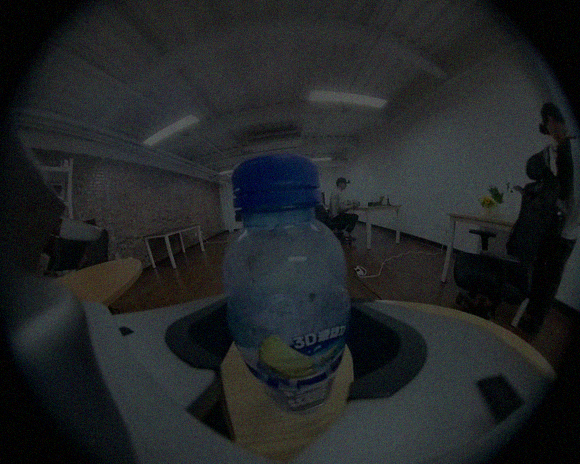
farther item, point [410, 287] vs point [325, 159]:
point [325, 159]
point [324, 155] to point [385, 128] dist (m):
2.83
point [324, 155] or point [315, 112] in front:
point [315, 112]
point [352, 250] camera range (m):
2.38
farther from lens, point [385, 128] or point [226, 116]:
point [385, 128]
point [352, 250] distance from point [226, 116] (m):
3.64
